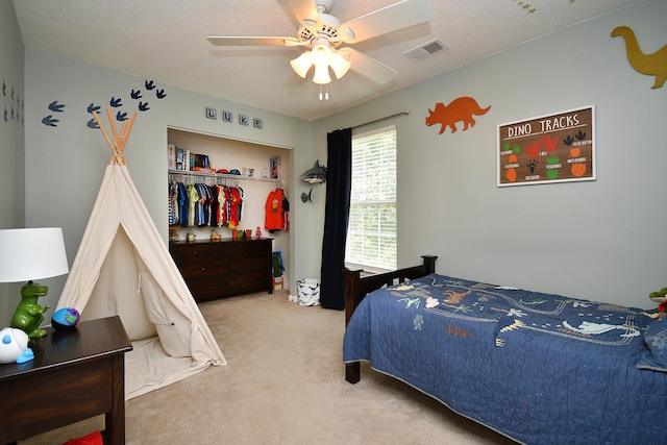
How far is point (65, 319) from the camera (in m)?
1.520
